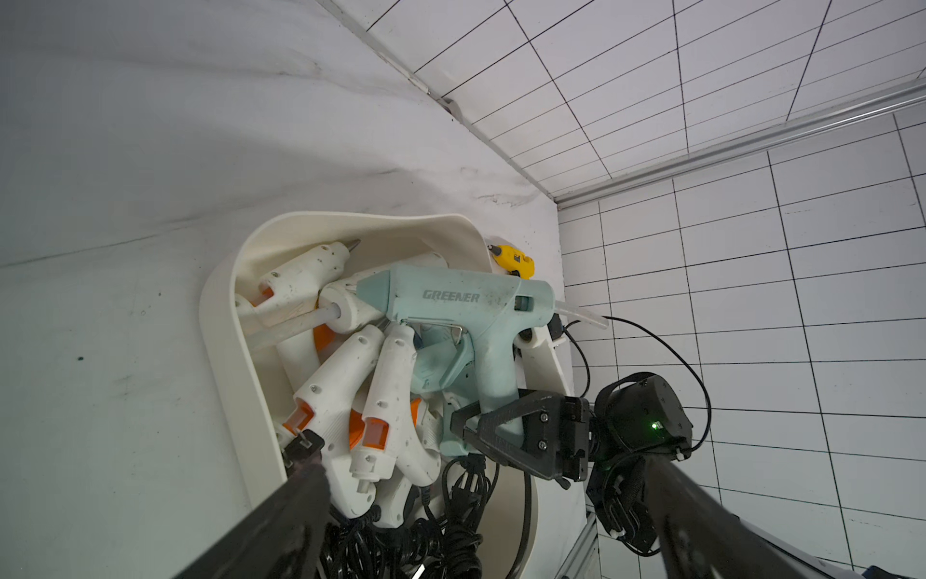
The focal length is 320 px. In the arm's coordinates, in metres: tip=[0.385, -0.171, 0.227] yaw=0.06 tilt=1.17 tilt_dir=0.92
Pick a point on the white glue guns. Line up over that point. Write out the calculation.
White glue guns: at (346, 381)
Spot straight below the gripper: (198, 433)
Gap right in the image ≈ 0.061 m
Gap up in the image ≈ 0.030 m
Image right, in the arm's axes = (cos(yaw), sin(yaw)) = (cos(0.06), sin(0.06)) = (0.998, 0.060)
Image up, in the arm's axes = (-sin(yaw), cos(yaw)) = (-0.060, 0.998)
Move = gap right × image right + gap up × image up = 0.061 × (0.998, 0.060) + 0.030 × (-0.060, 0.998) = (0.059, 0.034) m
Target = tip + move = (0.385, -0.171) + (0.059, 0.034) = (0.444, -0.137) m
Distance to move = √(0.059² + 0.034²) = 0.068 m
Lined up before the move (within 0.02 m)? 0.068 ≥ 0.02, so no
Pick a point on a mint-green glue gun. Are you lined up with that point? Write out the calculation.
Mint-green glue gun: at (450, 299)
Spot straight below the gripper: (198, 433)
Gap right in the image ≈ 0.079 m
Gap up in the image ≈ 0.079 m
Image right, in the arm's axes = (cos(yaw), sin(yaw)) = (cos(0.06), sin(0.06)) = (0.998, 0.060)
Image up, in the arm's axes = (-sin(yaw), cos(yaw)) = (-0.060, 0.998)
Move = gap right × image right + gap up × image up = 0.079 × (0.998, 0.060) + 0.079 × (-0.060, 0.998) = (0.074, 0.084) m
Target = tip + move = (0.385, -0.171) + (0.074, 0.084) = (0.459, -0.087) m
Distance to move = √(0.074² + 0.084²) = 0.112 m
Lined up (within 0.02 m)? 0.112 ≥ 0.02, so no
